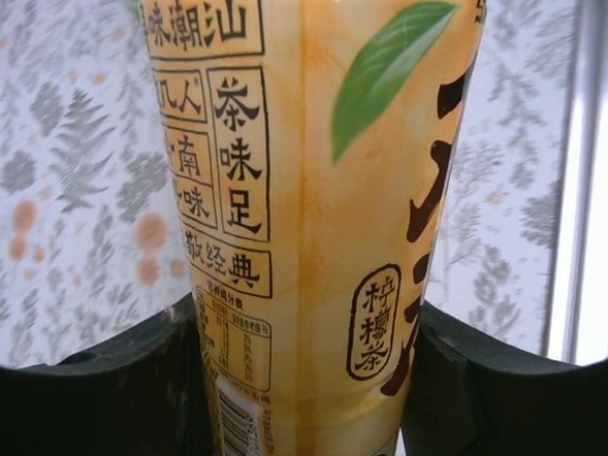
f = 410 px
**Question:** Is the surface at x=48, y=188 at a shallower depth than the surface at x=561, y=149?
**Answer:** no

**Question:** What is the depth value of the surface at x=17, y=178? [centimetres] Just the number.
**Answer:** 51.3

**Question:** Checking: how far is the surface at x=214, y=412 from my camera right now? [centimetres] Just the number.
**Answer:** 9.5

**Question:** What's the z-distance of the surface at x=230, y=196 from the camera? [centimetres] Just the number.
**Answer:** 6.2

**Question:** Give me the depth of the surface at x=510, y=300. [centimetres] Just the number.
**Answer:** 31.8

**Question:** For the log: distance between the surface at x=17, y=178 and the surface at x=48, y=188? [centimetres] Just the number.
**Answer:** 5.8

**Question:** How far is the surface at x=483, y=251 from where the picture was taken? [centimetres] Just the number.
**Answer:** 33.0

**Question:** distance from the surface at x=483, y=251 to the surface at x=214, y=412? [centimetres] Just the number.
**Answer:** 29.0

